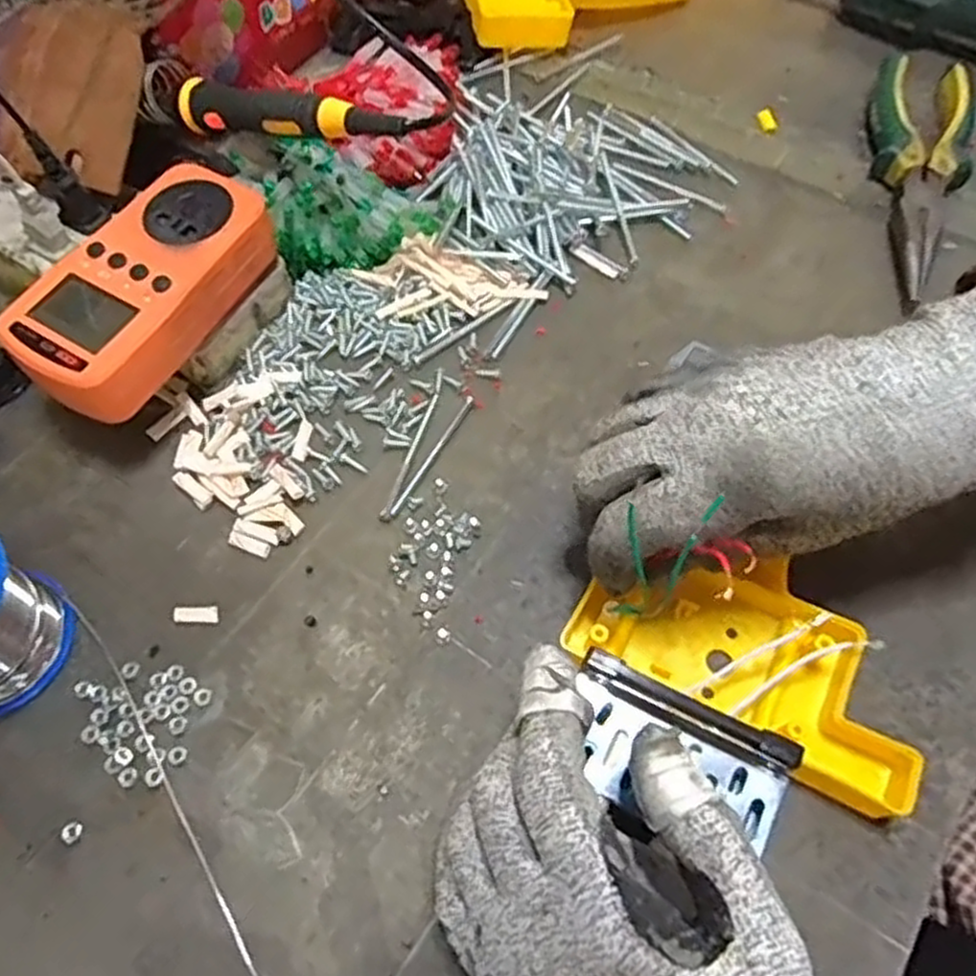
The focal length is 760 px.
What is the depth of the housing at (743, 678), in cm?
29.5
